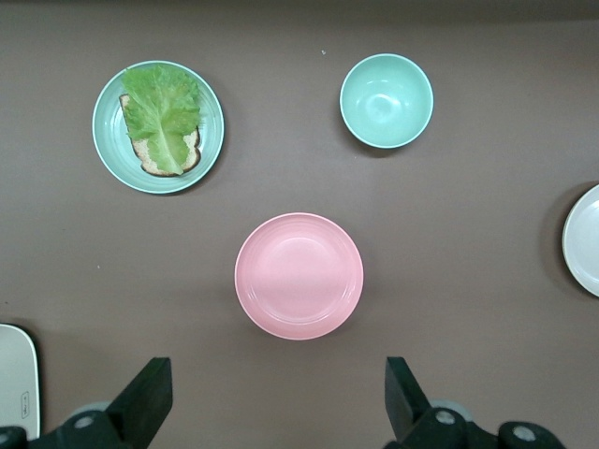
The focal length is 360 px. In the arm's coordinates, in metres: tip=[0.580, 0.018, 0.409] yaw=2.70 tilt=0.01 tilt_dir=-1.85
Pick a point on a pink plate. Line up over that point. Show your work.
Pink plate: at (298, 267)
Going straight down, the gripper lands at: (296, 248)
Offset right in the picture ~ 0.002 m
Offset up in the picture ~ -0.029 m
Picture right, in the arm's axes = (cos(yaw), sin(yaw)) = (cos(2.70), sin(2.70)) = (-0.904, 0.427)
Picture up, in the arm's axes = (-sin(yaw), cos(yaw)) = (-0.427, -0.904)
Move = offset right * picture right + offset up * picture up = 0.002 * (-0.904, 0.427) + (-0.029) * (-0.427, -0.904) = (0.011, 0.027) m
Target = tip + move = (0.580, 0.018) + (0.011, 0.027) = (0.591, 0.045) m
Length of the move = sqrt(0.011**2 + 0.027**2) = 0.029 m
Already lined up (within 0.02 m)? 0.029 >= 0.02, so no
